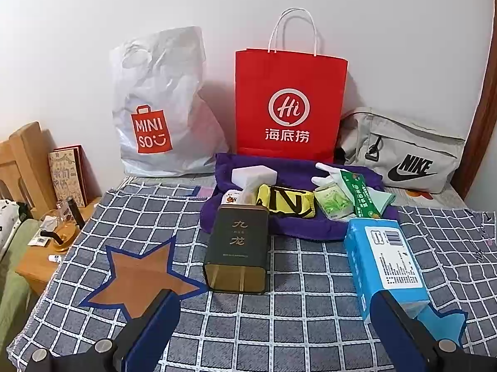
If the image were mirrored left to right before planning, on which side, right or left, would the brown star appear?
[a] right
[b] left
[a] right
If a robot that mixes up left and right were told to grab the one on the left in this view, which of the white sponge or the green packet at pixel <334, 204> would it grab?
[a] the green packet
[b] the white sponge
[a] the green packet
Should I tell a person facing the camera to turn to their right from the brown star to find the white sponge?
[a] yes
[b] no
[b] no
